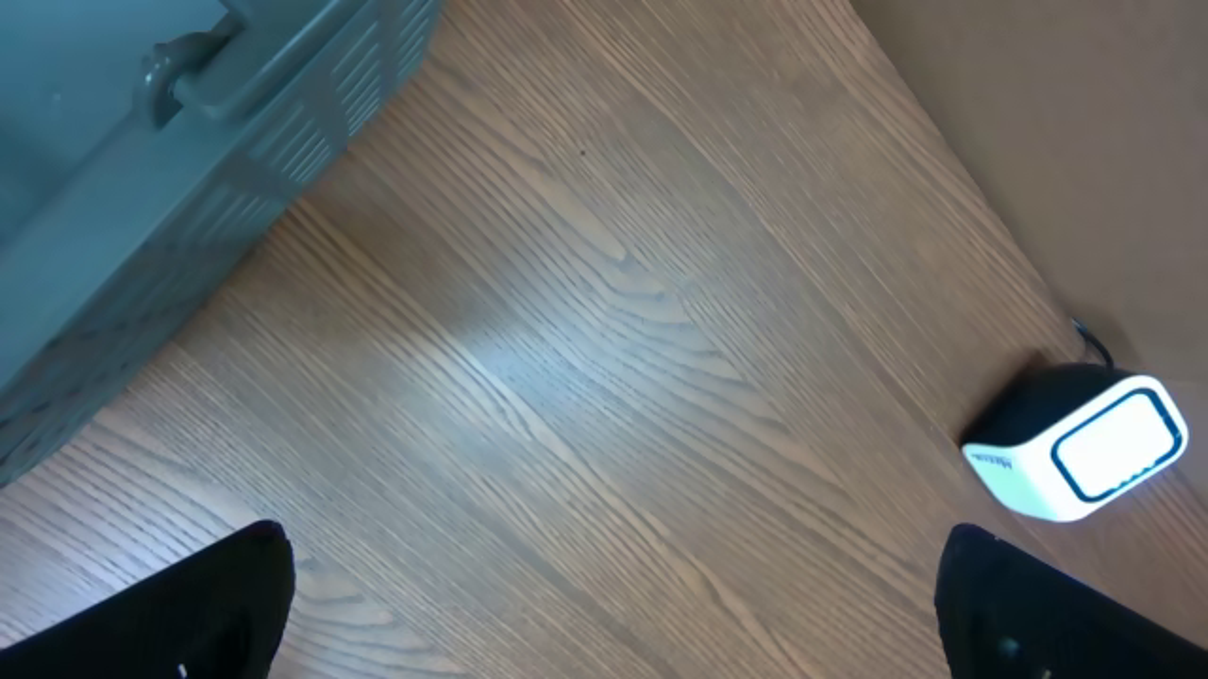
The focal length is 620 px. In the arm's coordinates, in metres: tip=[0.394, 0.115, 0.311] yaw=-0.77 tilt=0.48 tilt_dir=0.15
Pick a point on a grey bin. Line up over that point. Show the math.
Grey bin: pixel (170, 140)
Where the gripper would land: (459, 352)
Offset right in the picture ~ -0.069 m
Offset up in the picture ~ 0.068 m
Picture right, in the arm's axes = (cos(yaw), sin(yaw)) = (cos(-0.77), sin(-0.77)) = (0.718, -0.696)
Picture up, in the arm's axes = (-sin(yaw), cos(yaw)) = (0.696, 0.718)
Move = offset right * picture right + offset up * picture up = -0.069 * (0.718, -0.696) + 0.068 * (0.696, 0.718) = (-0.002, 0.097) m
Target = tip + move = (0.394, 0.115) + (-0.002, 0.097) = (0.392, 0.212) m
Distance to move = sqrt((-0.002)**2 + 0.097**2) = 0.097 m
Lined up before moving (within 0.02 m)? 0.097 >= 0.02, so no
